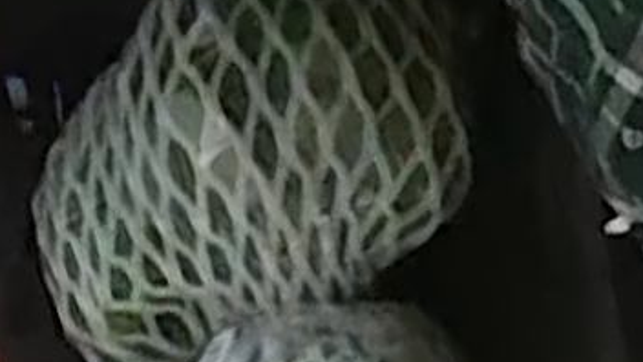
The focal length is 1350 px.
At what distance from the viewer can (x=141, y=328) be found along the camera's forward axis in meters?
0.416

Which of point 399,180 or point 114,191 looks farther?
point 114,191

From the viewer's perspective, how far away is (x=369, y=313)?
0.366 m

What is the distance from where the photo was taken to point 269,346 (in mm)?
361

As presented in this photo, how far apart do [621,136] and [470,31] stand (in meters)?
0.146

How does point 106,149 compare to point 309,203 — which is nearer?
point 309,203

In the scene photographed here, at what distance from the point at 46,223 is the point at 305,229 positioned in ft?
0.333

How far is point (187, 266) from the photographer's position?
1.269 feet

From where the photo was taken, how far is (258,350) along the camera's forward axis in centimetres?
36.1

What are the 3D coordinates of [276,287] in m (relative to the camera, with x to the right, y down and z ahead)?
(-0.012, 0.030, 0.376)

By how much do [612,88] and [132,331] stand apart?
217 millimetres

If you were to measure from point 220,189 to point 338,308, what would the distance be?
4.6cm

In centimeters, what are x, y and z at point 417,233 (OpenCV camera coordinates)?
(2.6, 1.4, 36.8)

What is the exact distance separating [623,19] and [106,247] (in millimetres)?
214

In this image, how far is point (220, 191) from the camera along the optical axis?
367 millimetres

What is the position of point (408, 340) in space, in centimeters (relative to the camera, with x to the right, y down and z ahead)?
(2.3, 4.2, 35.7)

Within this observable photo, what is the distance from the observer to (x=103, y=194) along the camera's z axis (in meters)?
0.400

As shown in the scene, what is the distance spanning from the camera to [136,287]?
403 mm

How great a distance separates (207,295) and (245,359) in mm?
37

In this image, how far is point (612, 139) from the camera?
0.247 m
